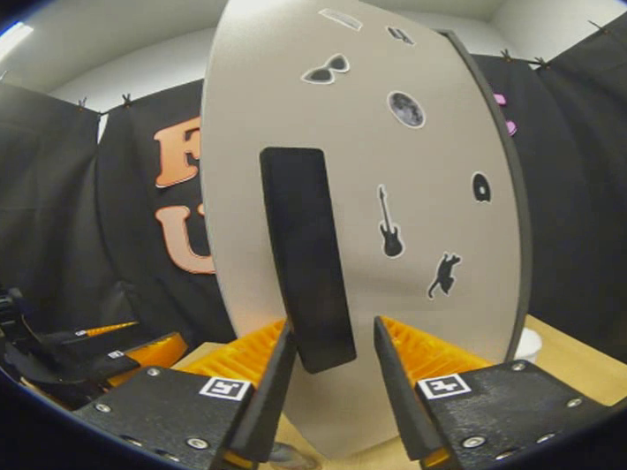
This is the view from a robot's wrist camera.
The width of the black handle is 0.029 m.
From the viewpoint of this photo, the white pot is 0.260 m away.
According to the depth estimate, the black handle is 0.117 m from the camera.
